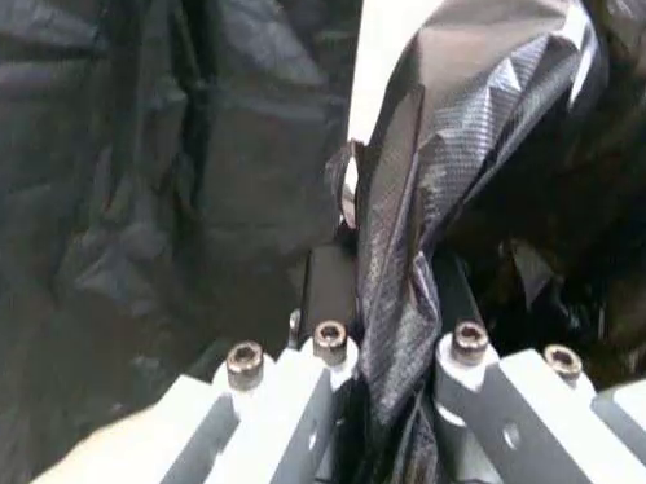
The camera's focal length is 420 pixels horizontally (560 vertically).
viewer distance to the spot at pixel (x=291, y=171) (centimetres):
38.5
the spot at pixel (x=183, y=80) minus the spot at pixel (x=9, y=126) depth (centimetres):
8.0
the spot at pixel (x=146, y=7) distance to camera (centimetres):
30.0
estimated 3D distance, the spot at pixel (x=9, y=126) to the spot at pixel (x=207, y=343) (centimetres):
19.3
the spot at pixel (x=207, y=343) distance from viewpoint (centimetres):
38.0
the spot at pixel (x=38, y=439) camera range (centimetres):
31.1
